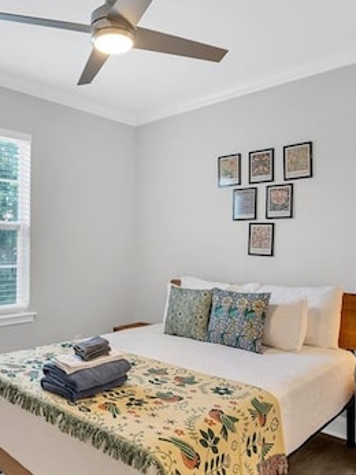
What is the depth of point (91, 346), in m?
2.167
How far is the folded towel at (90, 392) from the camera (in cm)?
195.3
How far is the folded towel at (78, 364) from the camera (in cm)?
204.1
